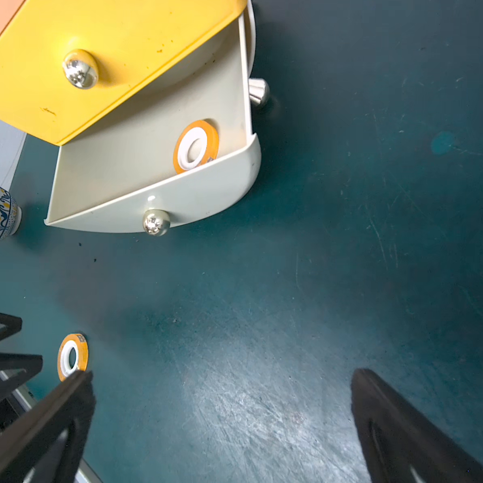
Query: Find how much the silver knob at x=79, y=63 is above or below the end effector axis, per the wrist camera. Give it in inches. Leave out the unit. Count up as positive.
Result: +4.1
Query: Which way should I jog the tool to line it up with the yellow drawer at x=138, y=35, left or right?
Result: left
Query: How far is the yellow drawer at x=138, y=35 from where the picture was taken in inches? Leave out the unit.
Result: 7.2
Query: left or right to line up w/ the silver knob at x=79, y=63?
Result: left
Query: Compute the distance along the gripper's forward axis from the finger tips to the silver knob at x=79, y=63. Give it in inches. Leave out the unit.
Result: 6.0
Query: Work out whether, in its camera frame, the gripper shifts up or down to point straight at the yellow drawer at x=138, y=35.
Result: up
